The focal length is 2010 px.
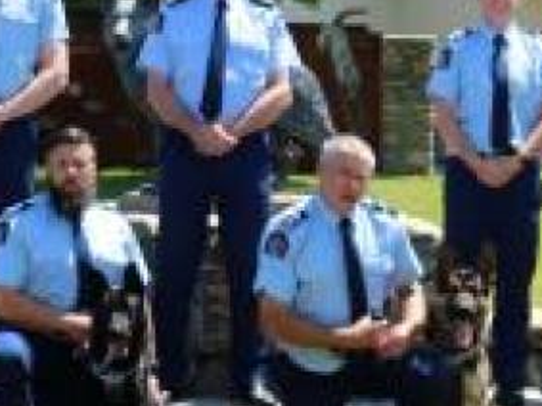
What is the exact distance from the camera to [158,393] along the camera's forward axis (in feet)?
25.2

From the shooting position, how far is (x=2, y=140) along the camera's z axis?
307 inches

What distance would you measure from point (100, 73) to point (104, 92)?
10.2 inches

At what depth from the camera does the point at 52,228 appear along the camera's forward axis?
734 centimetres

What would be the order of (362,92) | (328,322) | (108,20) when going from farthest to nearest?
1. (362,92)
2. (108,20)
3. (328,322)

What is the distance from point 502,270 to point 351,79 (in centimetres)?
1582

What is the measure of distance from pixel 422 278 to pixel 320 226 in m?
0.64

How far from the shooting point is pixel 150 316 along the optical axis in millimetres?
7539

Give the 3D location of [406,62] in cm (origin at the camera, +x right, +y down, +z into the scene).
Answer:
(174, -180, 2573)

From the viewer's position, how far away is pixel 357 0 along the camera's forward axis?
99.2 feet

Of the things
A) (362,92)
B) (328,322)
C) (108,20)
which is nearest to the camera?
(328,322)

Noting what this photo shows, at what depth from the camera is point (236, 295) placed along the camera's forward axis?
7915 mm

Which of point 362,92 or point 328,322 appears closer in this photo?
point 328,322

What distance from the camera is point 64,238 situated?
734 cm

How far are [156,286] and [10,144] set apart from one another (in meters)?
0.80

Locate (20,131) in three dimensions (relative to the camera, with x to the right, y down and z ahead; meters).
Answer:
(-0.98, -0.28, 7.83)

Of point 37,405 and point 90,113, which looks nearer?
point 37,405

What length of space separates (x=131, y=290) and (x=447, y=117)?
60.7 inches

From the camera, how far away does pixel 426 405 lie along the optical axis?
7178mm

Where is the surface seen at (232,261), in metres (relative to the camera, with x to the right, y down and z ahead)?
(-0.15, 0.23, 7.83)

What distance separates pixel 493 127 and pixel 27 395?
2.16 metres

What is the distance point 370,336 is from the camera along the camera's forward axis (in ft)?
23.4
